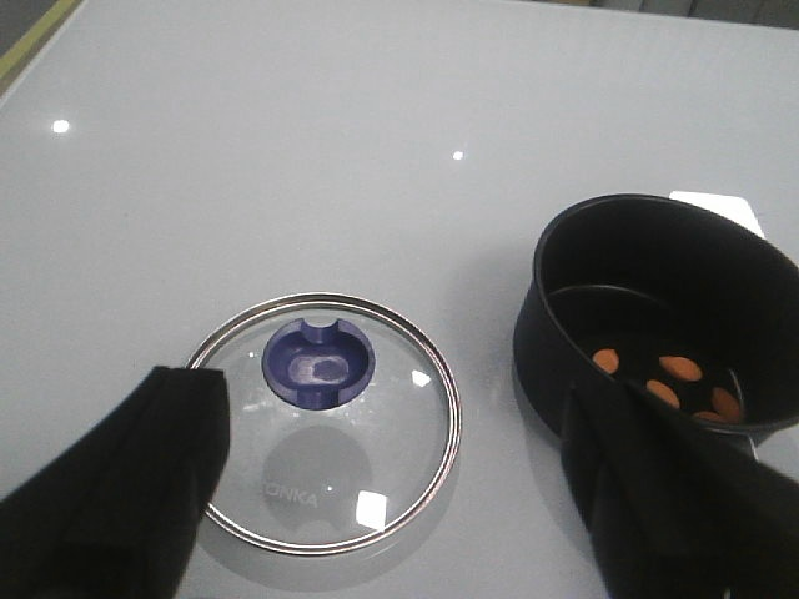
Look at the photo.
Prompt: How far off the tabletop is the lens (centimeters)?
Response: 33.7cm

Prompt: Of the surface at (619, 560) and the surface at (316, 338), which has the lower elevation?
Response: the surface at (316, 338)

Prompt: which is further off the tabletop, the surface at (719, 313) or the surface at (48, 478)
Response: the surface at (48, 478)

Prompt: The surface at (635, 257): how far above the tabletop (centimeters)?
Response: 4.3cm

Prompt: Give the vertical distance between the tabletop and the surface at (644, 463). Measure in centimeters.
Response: 25.8cm

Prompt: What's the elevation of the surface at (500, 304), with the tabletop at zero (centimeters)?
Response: 0.0cm

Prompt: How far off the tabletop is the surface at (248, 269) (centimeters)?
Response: 0.0cm

